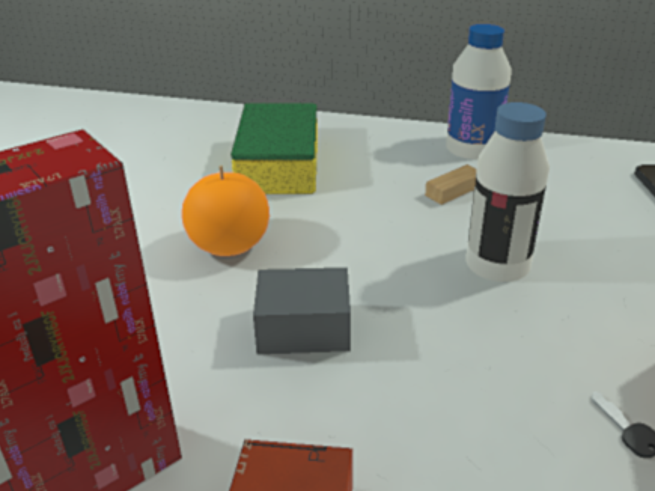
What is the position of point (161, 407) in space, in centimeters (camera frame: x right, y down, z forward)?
(-7.6, 7.4, 31.6)

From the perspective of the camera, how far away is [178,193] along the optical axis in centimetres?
55.5

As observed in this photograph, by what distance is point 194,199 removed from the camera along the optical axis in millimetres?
454

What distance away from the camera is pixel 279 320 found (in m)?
0.386

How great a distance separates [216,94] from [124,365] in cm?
74.1

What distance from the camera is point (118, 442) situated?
30.9cm

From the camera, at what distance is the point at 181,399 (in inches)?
14.72

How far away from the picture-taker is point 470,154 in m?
0.598

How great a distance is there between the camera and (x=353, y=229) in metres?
0.508

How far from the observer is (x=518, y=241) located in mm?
434

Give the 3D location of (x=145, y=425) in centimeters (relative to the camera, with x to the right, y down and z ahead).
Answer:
(-8.3, 8.2, 31.5)

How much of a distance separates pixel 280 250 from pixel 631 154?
35.4cm

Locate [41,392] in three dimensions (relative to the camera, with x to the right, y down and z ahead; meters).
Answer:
(-0.111, 0.057, 0.271)

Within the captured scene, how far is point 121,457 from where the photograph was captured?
12.38 inches
